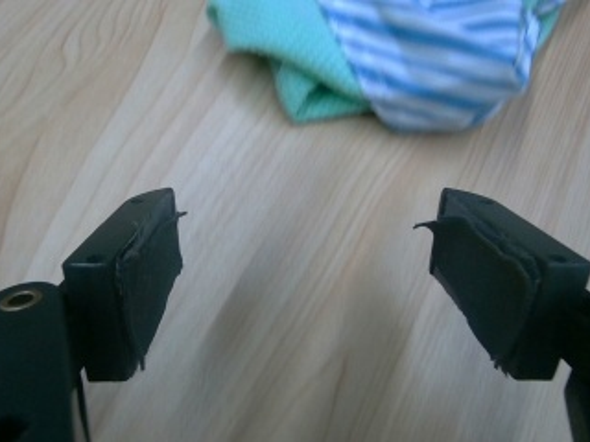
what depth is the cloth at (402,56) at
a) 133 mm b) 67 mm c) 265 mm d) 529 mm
a
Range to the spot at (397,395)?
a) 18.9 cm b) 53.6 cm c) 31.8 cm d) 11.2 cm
d
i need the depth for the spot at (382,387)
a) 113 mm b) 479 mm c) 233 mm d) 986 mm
a
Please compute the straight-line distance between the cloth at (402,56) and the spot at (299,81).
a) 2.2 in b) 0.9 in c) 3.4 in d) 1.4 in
d
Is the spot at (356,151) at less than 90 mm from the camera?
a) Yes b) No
b
